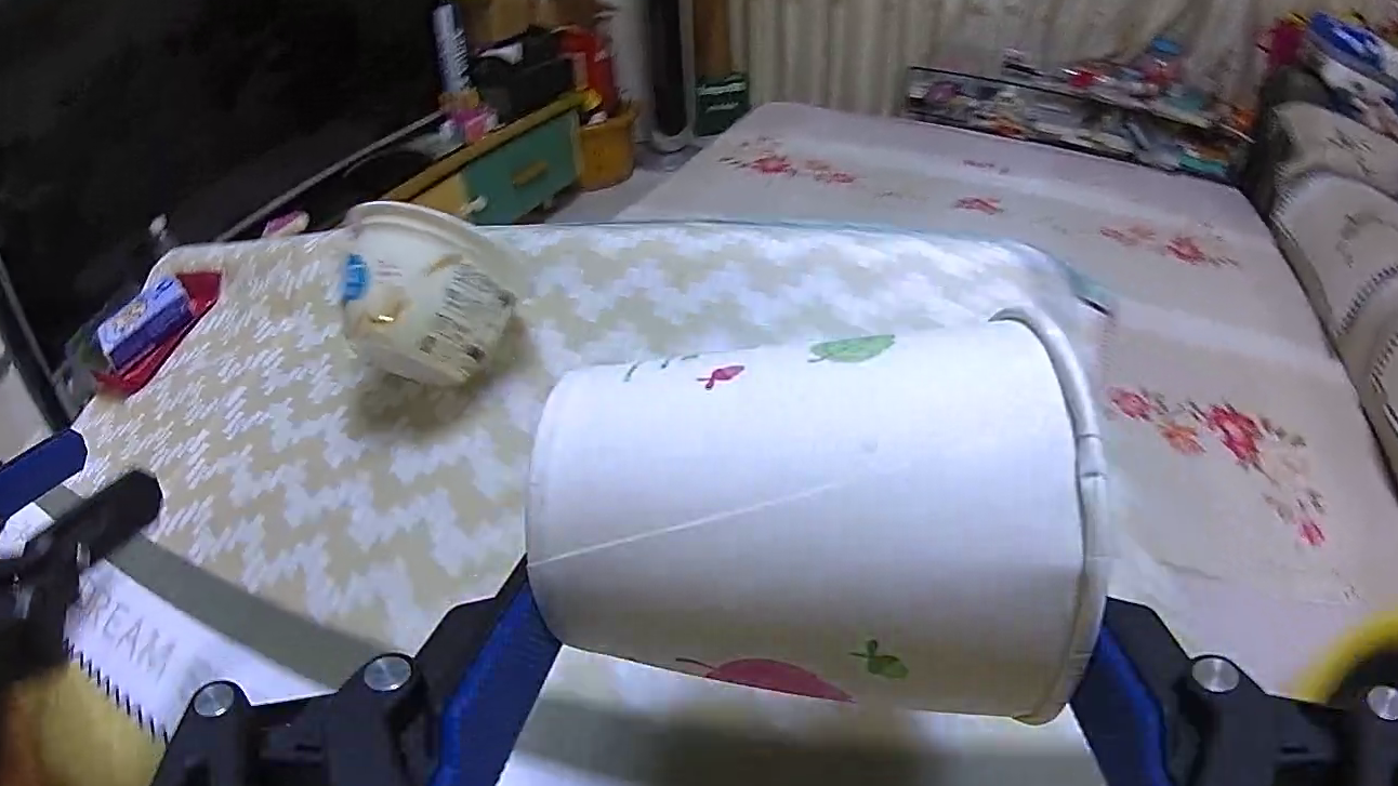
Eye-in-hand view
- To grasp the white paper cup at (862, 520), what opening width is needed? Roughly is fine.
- About 6 cm.
